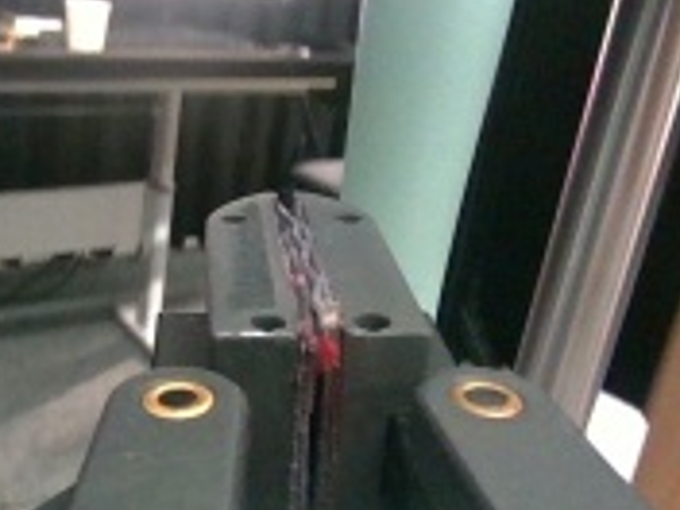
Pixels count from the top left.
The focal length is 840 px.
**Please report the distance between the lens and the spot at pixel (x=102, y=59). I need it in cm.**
Depth: 112.9 cm.

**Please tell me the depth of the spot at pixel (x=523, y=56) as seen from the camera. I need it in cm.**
162.1 cm.

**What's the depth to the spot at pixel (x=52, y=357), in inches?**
73.6 in or so.

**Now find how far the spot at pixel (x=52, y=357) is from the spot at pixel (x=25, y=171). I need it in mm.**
About 470 mm.

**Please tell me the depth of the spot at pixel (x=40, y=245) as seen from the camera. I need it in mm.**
Roughly 1757 mm.

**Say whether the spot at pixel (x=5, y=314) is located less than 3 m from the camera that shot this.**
yes

